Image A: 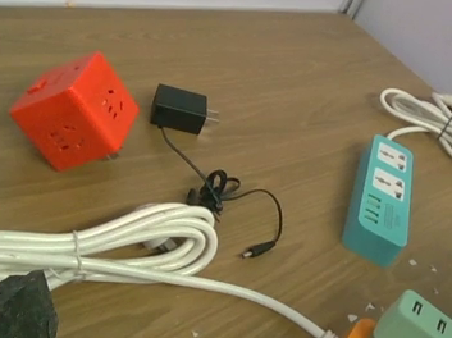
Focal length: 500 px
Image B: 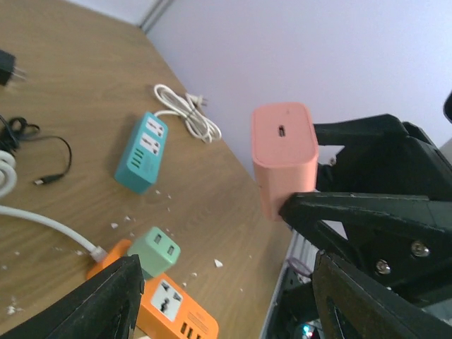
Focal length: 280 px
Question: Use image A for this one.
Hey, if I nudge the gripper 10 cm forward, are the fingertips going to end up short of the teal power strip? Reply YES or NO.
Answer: YES.

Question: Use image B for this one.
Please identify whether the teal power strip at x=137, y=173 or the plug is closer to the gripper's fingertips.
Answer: plug

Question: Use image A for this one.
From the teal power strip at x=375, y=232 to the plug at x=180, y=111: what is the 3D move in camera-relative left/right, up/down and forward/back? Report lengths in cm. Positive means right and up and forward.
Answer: [-17.4, +10.5, +3.1]

